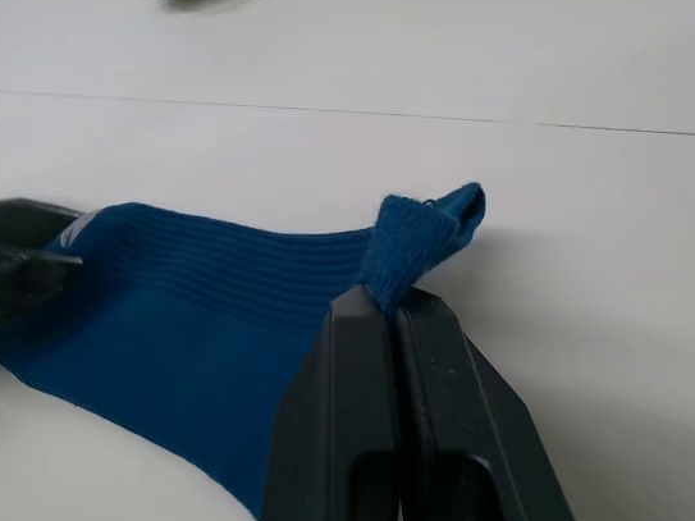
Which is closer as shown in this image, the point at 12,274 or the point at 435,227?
the point at 435,227

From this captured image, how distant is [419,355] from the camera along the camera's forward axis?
0.070 meters

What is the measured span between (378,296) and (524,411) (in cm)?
2.9

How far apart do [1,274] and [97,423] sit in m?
0.062

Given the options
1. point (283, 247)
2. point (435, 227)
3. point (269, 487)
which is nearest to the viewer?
point (269, 487)

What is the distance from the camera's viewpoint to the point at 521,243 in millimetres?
157

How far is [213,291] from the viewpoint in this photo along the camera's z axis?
0.547 ft

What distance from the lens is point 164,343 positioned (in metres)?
0.161

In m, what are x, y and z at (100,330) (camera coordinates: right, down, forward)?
(-0.086, 0.024, 0.173)

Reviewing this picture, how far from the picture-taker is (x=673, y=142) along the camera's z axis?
16.8 cm

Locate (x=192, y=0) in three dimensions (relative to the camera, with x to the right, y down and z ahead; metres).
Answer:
(-0.120, -0.202, 0.382)

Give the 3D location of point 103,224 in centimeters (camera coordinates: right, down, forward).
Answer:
(-9.7, -1.4, 19.6)

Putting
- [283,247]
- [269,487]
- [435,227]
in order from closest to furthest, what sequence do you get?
[269,487] < [435,227] < [283,247]

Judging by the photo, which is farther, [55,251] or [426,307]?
[55,251]

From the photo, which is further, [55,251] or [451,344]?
[55,251]

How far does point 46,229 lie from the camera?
0.691 ft

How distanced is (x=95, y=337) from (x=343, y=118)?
5.40 inches

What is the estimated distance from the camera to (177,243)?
0.611ft

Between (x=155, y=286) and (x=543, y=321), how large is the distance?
5.05 inches

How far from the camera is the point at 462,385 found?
66mm

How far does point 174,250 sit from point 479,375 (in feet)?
0.472

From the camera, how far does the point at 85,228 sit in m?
0.198
